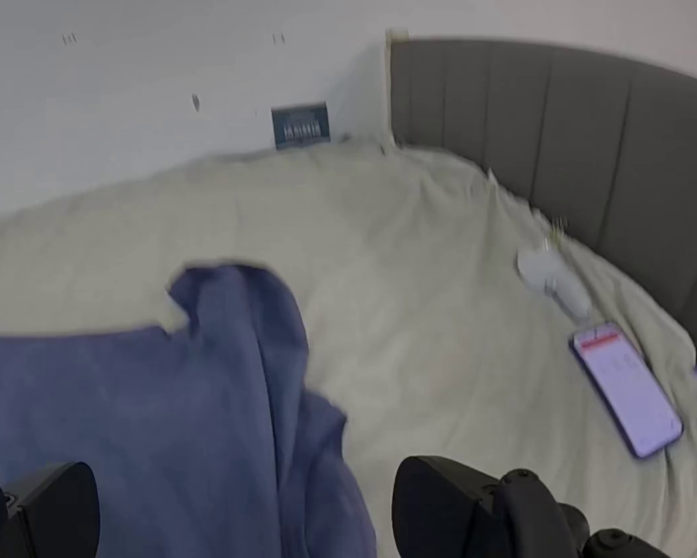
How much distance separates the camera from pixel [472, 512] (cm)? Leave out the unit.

7.4

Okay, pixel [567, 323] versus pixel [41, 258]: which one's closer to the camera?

pixel [567, 323]

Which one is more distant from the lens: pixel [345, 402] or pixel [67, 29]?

pixel [67, 29]

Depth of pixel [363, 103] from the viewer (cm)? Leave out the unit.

115.1

